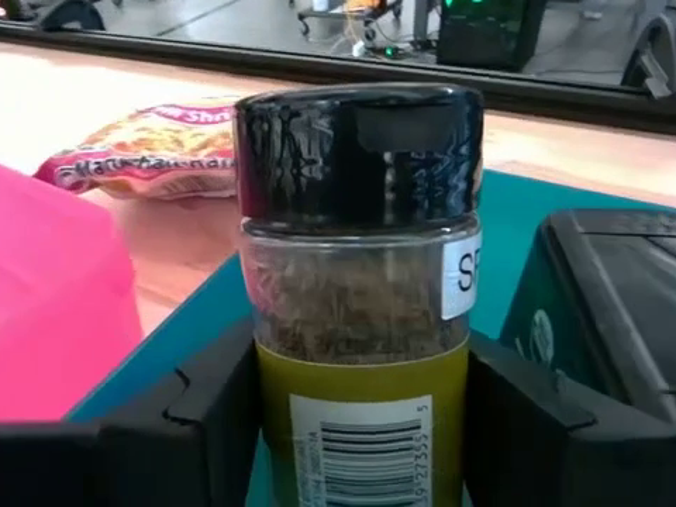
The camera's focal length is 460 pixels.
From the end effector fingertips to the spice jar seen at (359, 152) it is 5.5 cm.
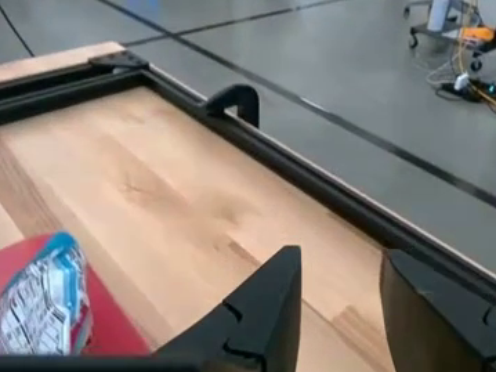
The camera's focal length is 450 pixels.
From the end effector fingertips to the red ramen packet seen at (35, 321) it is 18.6 cm.
